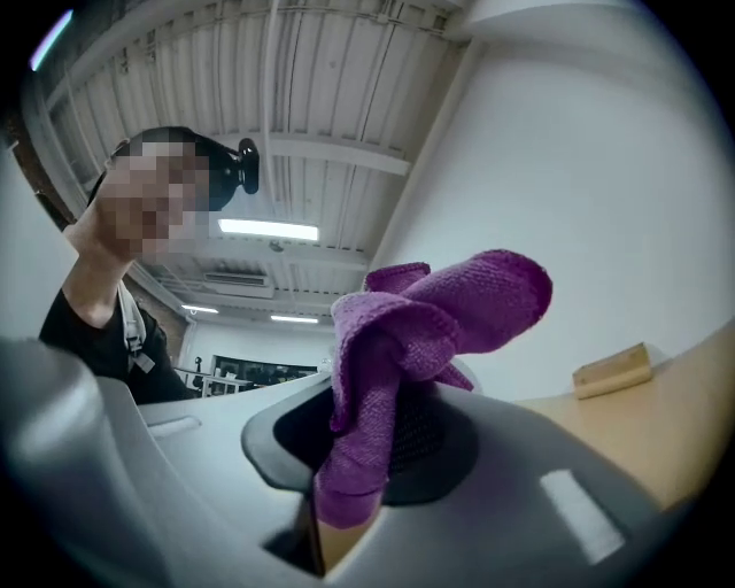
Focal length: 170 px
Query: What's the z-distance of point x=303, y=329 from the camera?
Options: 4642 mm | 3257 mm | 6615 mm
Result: 4642 mm
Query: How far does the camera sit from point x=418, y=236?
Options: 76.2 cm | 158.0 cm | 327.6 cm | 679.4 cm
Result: 158.0 cm
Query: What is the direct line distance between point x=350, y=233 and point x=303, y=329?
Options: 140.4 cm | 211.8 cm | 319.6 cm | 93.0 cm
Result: 319.6 cm
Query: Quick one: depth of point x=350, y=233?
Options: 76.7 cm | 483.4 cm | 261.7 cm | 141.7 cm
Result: 261.7 cm
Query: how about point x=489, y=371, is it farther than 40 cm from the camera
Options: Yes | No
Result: Yes
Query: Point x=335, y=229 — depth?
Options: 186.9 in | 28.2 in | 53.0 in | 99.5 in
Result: 99.5 in
